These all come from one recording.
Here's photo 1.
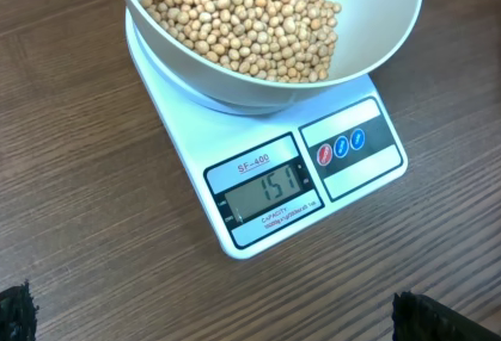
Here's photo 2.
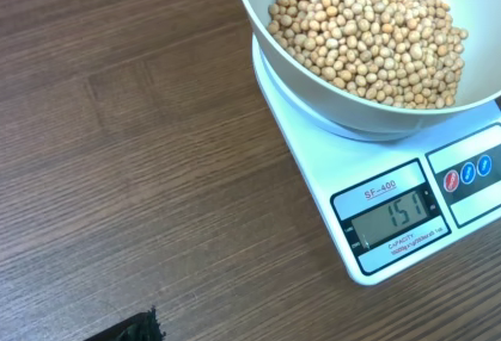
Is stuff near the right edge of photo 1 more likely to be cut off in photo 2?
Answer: Yes.
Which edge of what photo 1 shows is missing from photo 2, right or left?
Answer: Right.
